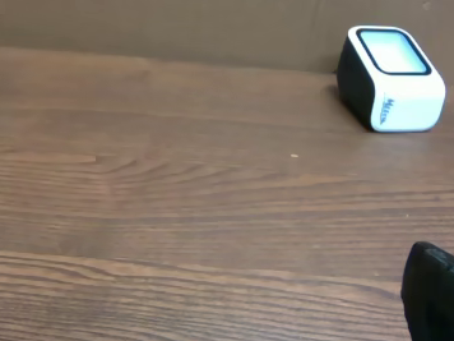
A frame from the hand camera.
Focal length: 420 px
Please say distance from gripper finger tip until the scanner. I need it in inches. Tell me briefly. The Euclidean distance from the gripper fingertips to the scanner is 17.7 inches.
